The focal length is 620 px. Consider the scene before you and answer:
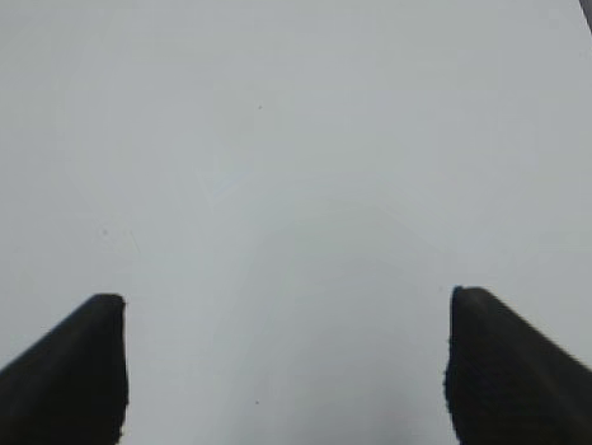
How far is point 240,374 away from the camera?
0.340 m

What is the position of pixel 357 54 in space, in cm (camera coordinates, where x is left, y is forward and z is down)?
(-5.0, 50.0, -13.6)

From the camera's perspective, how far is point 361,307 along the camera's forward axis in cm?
36.7

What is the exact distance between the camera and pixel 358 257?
1.270ft

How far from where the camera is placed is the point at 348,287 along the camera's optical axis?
14.73 inches

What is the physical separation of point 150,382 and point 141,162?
15.5 cm

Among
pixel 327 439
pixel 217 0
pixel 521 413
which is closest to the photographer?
pixel 521 413

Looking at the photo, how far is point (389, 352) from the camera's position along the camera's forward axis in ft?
1.155

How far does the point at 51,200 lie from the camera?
39.9cm

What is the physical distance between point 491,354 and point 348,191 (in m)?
0.321

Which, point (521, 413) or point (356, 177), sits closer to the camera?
point (521, 413)

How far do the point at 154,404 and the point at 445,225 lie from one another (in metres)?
0.209

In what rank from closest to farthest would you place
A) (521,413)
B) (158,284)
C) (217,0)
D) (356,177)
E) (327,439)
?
(521,413) → (327,439) → (158,284) → (356,177) → (217,0)

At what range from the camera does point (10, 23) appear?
0.495 m

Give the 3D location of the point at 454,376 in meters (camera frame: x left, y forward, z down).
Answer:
(-0.030, 0.118, 0.029)

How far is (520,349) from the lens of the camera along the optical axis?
0.310 ft

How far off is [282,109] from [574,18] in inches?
11.20

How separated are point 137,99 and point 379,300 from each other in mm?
229

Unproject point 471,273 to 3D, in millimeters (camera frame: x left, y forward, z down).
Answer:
(-108, 385, 32)

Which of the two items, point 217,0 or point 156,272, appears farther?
point 217,0

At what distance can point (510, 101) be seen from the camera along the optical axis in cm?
47.8

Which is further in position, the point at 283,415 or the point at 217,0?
the point at 217,0

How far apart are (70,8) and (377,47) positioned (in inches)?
9.98
